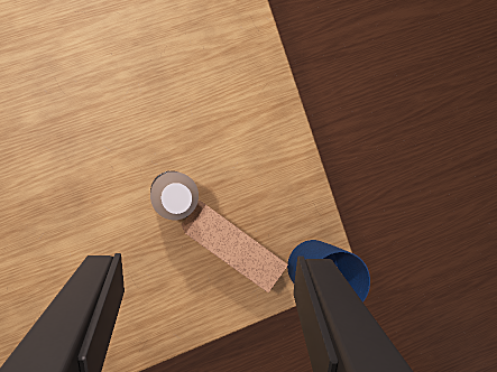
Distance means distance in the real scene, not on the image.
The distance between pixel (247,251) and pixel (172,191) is 12 centimetres.
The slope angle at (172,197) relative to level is 0 degrees.
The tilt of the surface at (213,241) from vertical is 90 degrees.
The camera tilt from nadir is 14 degrees.
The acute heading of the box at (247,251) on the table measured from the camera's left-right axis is 37 degrees.
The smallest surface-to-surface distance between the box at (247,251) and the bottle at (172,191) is 1 centimetre.
